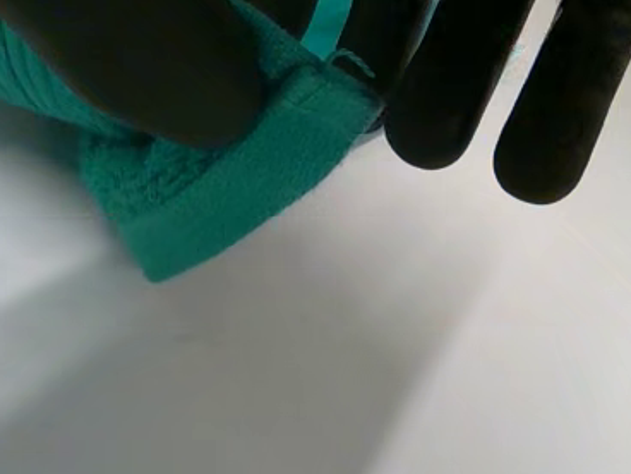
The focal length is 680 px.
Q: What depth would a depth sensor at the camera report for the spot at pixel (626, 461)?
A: 22.1 cm
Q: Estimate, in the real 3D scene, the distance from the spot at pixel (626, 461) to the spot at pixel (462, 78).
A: 15.6 cm
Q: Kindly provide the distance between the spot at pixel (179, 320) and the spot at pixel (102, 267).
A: 2.4 cm
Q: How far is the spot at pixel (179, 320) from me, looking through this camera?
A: 18.1 cm
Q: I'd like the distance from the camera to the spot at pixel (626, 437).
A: 22.8 cm
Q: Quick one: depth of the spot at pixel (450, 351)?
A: 21.8 cm
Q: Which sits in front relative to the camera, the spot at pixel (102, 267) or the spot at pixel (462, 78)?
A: The spot at pixel (462, 78)
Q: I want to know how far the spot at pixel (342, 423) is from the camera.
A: 18.5 cm
